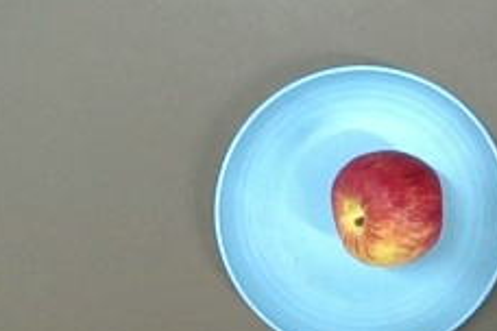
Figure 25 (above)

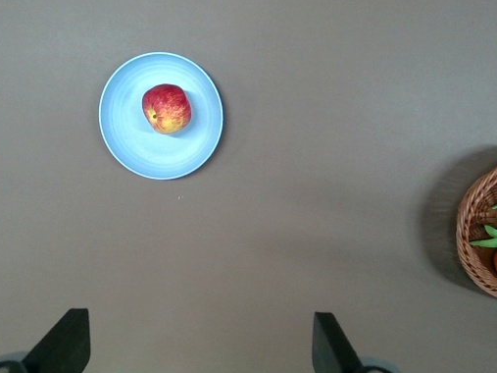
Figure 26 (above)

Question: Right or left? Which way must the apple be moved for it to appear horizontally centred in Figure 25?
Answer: left

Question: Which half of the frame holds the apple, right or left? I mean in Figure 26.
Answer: left

